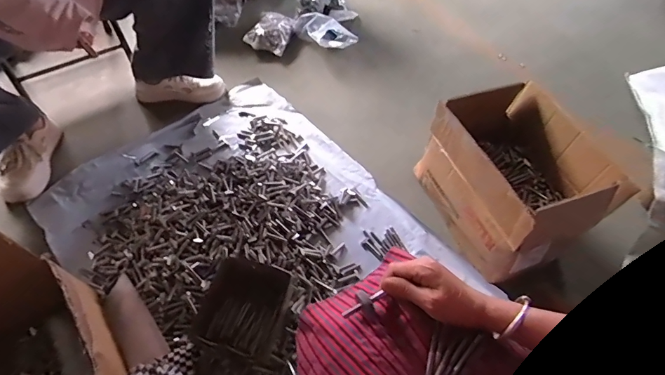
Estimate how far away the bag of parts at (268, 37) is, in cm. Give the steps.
Opposite edges: (277, 12), (258, 50)
Real span ≈ 14.8 cm
Apparent span = √((277 - 258)² + (50 - 12)²) = 42 px
Focal length ≈ 400 px
Distance from the camera = focal length · real span / apparent span = 400 · 14.8 / 42 = 141.0 cm
